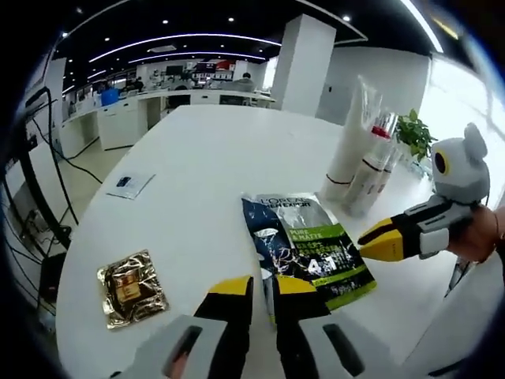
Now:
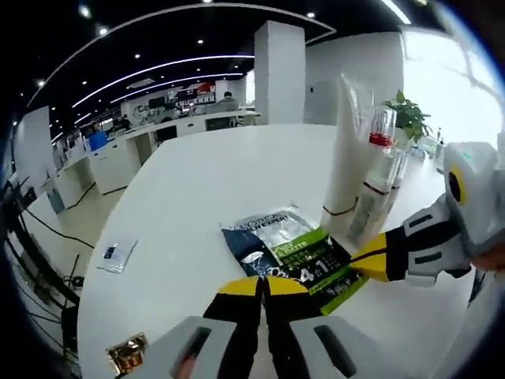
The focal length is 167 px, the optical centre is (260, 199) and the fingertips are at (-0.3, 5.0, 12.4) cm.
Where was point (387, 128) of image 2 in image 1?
[388, 126]
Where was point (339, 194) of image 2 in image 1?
[341, 167]
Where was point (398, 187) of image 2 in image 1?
[389, 171]
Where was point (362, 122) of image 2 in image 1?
[368, 116]
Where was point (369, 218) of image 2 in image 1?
[362, 189]
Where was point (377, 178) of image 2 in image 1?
[373, 158]
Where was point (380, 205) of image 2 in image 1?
[373, 180]
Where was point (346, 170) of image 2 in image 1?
[349, 149]
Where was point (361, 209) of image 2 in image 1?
[356, 183]
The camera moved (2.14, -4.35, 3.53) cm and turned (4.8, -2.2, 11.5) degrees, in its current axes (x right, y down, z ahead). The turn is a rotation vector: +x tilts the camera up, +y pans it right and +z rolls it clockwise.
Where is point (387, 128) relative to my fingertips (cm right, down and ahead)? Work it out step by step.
Same point in image 1: (388, 126)
Lens distortion: too large to triangulate
Depth ≈ 13.9 cm
Right of the camera ≈ 14.8 cm
Down from the camera ≈ -8.3 cm
Offset = (right, down, depth) - fingertips = (14.8, -8.3, 13.9) - (-0.3, 5.0, 12.4) = (15.1, -13.3, 1.5) cm
Between the fingers? no
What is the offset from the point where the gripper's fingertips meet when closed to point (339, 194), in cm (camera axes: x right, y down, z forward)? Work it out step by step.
Same point in image 1: (341, 167)
Lens distortion: too large to triangulate
Depth ≈ 16.7 cm
Right of the camera ≈ 8.7 cm
Down from the camera ≈ -0.5 cm
Offset = (right, down, depth) - fingertips = (8.7, -0.5, 16.7) - (-0.3, 5.0, 12.4) = (9.0, -5.5, 4.3) cm
Between the fingers? no
